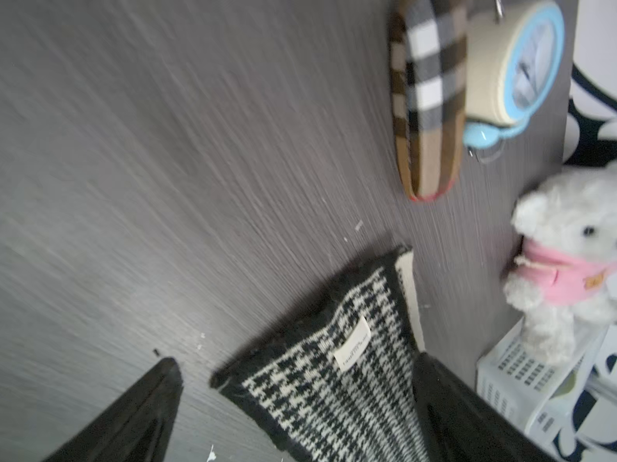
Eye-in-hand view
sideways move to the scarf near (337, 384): 2.0 inches to the right.
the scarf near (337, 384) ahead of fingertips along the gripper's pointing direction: 4.5 inches.
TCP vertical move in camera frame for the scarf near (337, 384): Down.
